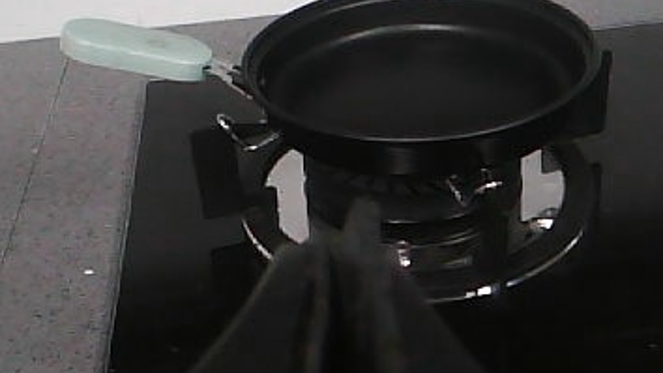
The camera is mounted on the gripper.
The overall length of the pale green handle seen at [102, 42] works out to 0.06 meters.
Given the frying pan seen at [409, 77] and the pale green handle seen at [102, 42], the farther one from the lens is the frying pan.
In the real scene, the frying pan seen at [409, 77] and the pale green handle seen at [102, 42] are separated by 0.16 meters, point to point.
